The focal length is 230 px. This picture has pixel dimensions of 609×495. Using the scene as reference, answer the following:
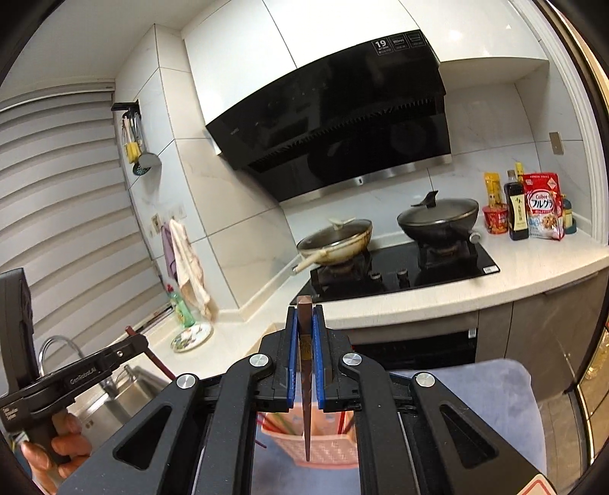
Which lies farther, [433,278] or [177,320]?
[177,320]

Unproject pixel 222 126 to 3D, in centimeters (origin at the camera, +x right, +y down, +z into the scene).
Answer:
(-33.8, -52.3, 81.0)

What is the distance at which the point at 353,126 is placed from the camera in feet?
2.66

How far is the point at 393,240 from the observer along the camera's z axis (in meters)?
1.11

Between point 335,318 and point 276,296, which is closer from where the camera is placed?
point 335,318

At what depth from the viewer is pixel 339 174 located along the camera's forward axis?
3.390 feet

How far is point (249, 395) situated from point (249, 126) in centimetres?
93.8

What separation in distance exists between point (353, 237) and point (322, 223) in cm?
43.7

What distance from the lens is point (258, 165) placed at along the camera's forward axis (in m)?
1.01

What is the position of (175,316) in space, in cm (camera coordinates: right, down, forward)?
(-66.5, 30.7, 104.1)

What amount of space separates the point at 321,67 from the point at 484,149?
0.83m

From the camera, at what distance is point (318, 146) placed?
0.93m

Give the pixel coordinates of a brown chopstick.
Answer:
(306, 380)

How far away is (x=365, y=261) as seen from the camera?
1.00 m

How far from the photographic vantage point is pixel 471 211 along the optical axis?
0.62 m

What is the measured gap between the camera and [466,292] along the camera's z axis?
0.55 meters

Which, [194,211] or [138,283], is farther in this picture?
[138,283]

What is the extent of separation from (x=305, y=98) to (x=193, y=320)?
1065mm
